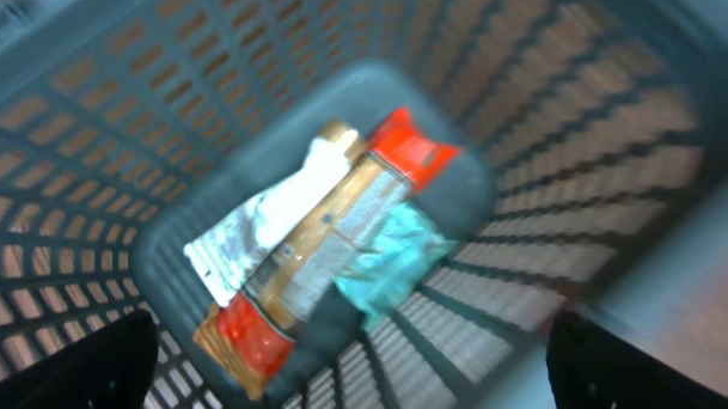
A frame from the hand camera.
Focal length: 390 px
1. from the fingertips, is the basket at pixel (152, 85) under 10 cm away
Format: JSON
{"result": false}
